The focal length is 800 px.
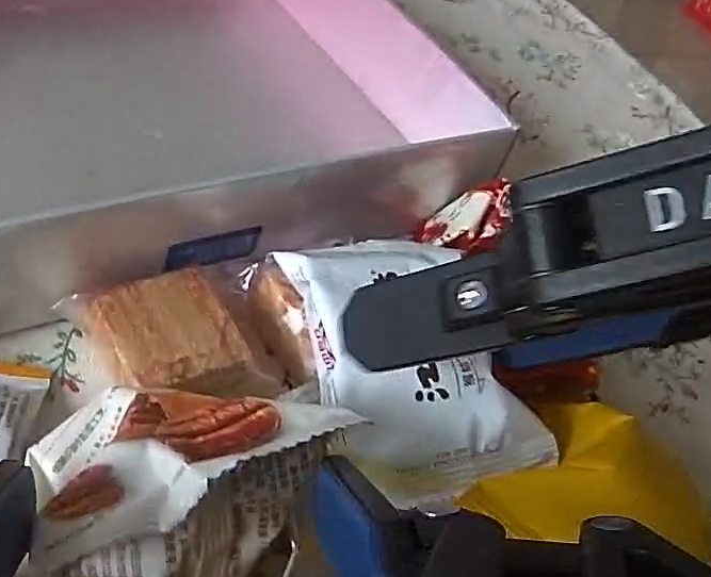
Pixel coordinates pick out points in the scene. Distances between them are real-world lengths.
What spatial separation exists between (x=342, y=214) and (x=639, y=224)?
16.7 centimetres

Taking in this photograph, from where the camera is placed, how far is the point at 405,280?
0.142 meters

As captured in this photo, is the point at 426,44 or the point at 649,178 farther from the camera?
the point at 426,44

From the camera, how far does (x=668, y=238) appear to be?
4.06 inches

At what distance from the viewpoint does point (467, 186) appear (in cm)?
29.8

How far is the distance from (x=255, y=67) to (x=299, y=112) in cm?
3.5

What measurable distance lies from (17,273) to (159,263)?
44 mm

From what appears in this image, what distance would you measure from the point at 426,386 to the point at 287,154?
0.143 m

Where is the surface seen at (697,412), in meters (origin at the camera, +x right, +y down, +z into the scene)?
(0.136, 0.047, 0.291)

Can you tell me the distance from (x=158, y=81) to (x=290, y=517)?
20.8 centimetres

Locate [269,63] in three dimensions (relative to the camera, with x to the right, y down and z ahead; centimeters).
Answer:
(-3.7, -10.3, 35.2)

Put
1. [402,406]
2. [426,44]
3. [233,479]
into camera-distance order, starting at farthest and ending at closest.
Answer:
[426,44] > [402,406] > [233,479]

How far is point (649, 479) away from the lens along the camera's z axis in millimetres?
176

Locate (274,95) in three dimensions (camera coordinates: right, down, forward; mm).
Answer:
(-33, -83, 337)

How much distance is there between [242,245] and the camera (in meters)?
0.246

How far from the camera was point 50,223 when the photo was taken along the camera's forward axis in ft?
0.637

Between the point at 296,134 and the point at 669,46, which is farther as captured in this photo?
the point at 669,46

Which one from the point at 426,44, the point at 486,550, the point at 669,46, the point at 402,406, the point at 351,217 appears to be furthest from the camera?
the point at 669,46

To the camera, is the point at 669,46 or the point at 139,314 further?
the point at 669,46

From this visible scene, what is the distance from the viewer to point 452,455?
0.195 m

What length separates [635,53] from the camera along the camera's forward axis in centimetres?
132.7

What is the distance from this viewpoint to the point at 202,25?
0.359m

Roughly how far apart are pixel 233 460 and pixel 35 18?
263mm
